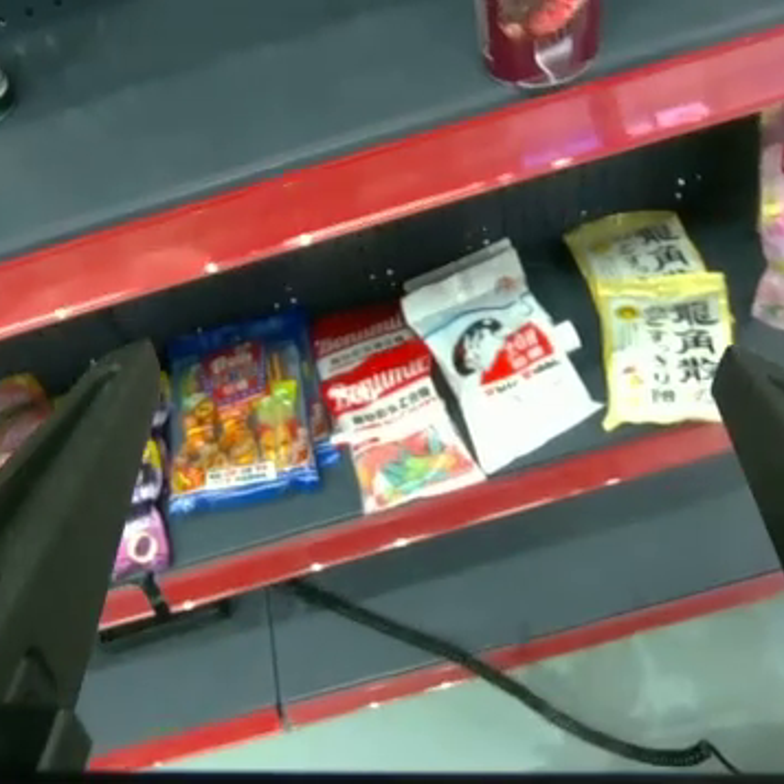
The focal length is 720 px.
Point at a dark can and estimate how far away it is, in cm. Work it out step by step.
Location: (532, 34)
Opposite edges: (482, 40), (598, 40)
Size in pixels = 598 - 482 = 116 px
Real size ≈ 6.0 cm
Distance from the camera = focal length × real size / size in pixels = 720 × 6.0 / 116 = 37.2 cm
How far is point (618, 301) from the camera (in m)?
0.789
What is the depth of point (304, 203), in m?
0.395
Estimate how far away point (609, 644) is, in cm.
108.3
